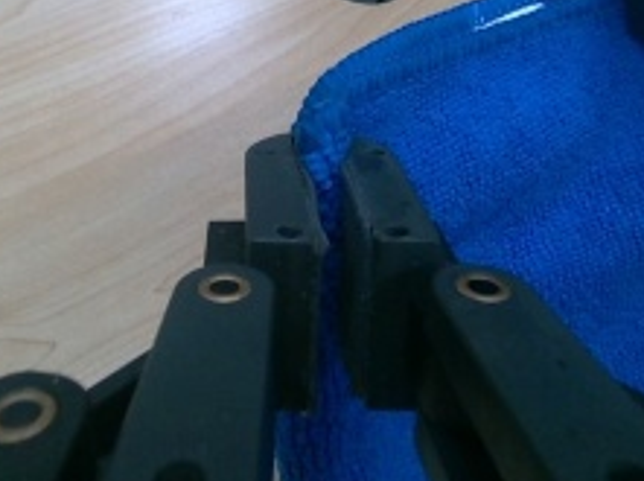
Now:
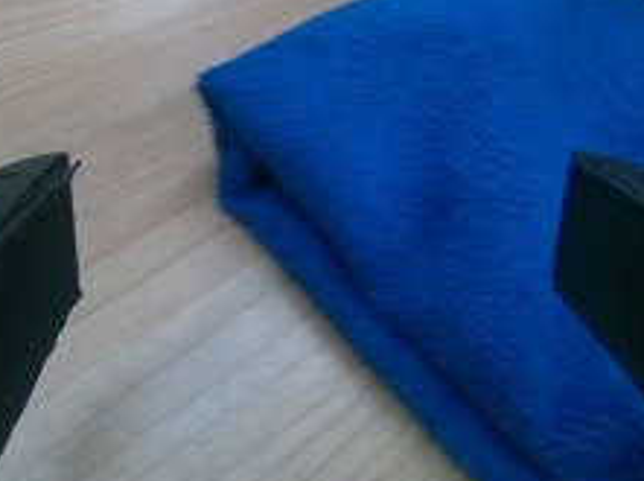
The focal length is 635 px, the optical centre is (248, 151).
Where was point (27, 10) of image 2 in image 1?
out of view
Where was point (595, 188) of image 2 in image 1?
on the gripper
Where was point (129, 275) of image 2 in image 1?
out of view
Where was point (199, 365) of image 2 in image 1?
out of view
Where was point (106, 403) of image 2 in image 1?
out of view
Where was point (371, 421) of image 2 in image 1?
out of view
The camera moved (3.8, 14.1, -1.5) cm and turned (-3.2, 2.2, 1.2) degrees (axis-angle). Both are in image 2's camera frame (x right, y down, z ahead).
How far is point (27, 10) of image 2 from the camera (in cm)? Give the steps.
Same point in image 1: out of view, so can't triangulate
Estimated depth ~ 19.7 cm
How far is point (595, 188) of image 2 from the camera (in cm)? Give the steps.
Same point in image 1: it moves with the camera, so can't triangulate
Estimated depth ~ 9.0 cm
